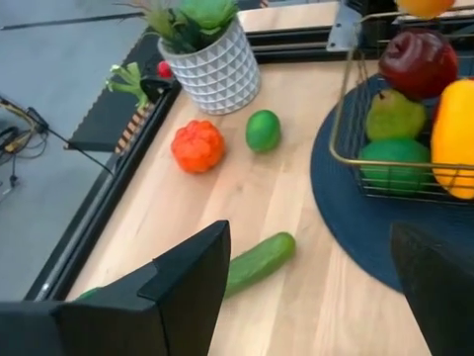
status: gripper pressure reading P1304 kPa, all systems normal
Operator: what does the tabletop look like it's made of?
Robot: light-coloured wood
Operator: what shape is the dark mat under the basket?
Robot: it looks round.
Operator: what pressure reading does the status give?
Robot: the pressure reading is P1304 kPa.
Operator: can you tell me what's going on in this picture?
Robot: a robot gripper is over a light wooden table with fruit and veggies on it, some loose and some in a wire basket, plus a potted plant near the back.
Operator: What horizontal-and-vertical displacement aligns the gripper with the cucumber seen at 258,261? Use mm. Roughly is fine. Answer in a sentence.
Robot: The horizontal and vertical correction to target the cucumber seen at 258,261 is 35 millimetres left and 152 millimetres down.
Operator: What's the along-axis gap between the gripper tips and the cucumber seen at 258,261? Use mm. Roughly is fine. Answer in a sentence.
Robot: The forward distance from the fingertips along the gripper's pointing direction to the cucumber seen at 258,261 is 210 millimetres.
